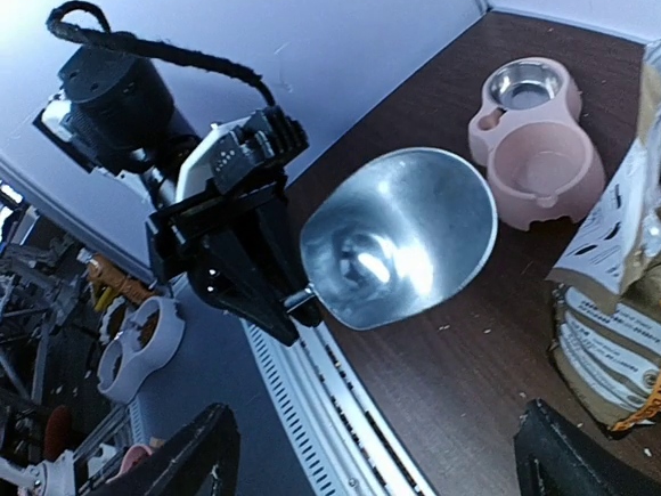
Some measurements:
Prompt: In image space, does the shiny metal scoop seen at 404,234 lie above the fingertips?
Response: Yes

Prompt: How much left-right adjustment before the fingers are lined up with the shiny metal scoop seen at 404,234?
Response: Right by 1.2cm

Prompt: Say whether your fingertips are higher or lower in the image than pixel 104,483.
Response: Higher

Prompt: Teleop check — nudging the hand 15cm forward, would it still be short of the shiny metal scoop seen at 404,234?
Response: No

